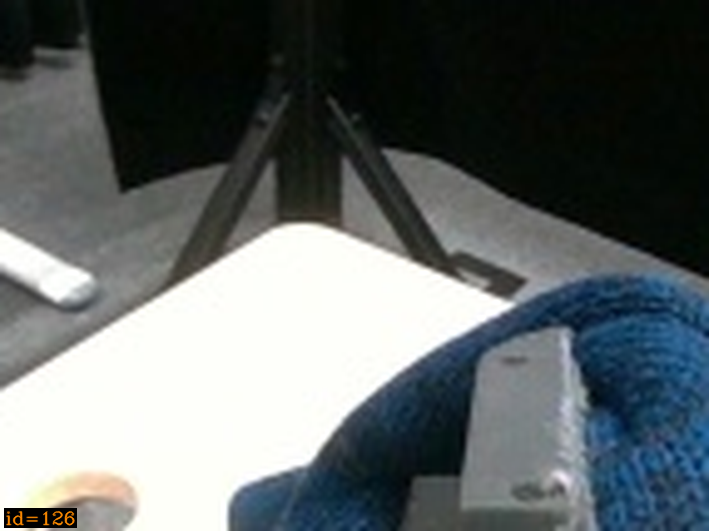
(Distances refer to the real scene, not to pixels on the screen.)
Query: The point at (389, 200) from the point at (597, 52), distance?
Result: About 0.39 m.
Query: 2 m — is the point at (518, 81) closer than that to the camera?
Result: Yes.
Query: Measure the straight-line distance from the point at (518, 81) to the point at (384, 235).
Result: About 0.43 m.
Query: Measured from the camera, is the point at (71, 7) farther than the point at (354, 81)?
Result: Yes.
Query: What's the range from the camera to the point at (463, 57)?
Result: About 1.58 m.
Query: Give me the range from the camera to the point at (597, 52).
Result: About 1.43 m.
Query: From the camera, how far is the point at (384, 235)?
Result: About 1.88 m.
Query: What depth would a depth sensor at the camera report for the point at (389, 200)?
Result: About 1.65 m.
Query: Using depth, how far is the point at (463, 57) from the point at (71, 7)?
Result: About 1.20 m.
